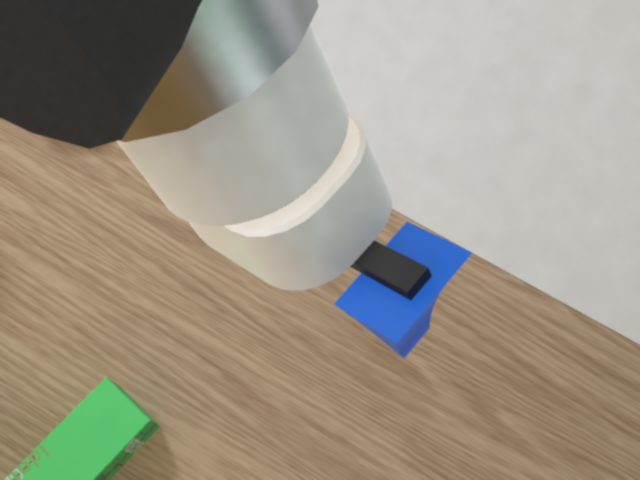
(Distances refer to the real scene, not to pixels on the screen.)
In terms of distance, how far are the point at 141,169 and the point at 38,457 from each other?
0.37m

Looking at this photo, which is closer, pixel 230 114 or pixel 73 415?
pixel 230 114

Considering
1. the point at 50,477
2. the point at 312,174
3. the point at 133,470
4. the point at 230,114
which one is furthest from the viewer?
the point at 133,470

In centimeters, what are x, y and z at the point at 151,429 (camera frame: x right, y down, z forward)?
(-12.2, 13.7, 57.5)

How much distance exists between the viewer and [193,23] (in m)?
0.19

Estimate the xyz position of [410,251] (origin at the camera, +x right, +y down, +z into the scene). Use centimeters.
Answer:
(3.1, 0.4, 27.4)

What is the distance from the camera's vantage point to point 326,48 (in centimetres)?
164.9

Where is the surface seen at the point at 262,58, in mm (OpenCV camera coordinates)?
(-15, -48, 208)

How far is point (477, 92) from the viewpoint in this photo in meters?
1.62

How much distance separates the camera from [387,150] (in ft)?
5.16

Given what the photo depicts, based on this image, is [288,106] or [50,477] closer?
[288,106]

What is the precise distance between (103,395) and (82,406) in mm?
16

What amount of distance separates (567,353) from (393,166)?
98.1cm

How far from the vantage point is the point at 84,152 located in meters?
0.66

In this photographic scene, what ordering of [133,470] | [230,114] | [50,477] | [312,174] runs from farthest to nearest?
[133,470], [50,477], [312,174], [230,114]

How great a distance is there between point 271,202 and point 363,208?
0.113 ft

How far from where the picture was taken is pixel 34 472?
0.54m

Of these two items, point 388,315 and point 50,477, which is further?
point 50,477

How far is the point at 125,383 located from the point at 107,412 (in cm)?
4.6

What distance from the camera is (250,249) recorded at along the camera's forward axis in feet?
0.85

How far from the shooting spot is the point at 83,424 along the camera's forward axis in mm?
554

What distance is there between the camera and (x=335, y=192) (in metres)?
0.25
